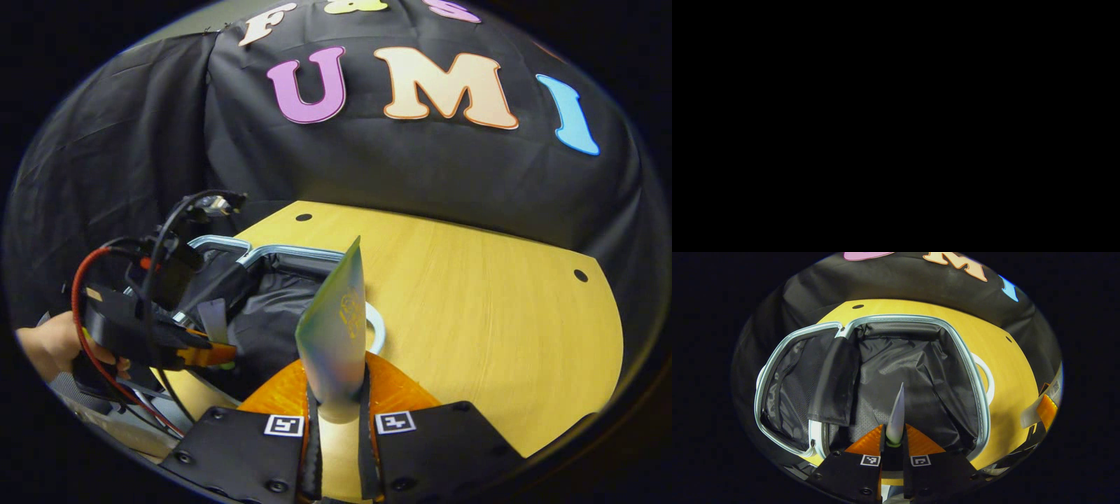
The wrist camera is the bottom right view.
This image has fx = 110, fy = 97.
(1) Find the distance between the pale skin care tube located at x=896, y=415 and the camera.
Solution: 11.7 cm.
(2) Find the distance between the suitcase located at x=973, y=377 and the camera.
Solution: 14.9 cm.
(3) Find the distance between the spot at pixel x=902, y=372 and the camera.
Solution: 21.6 cm.
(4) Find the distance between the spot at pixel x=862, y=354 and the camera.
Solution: 23.2 cm.
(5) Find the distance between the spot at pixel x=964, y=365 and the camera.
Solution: 16.8 cm.
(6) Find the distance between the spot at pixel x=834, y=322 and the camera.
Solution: 20.9 cm.
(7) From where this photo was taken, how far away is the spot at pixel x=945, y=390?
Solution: 19.7 cm.
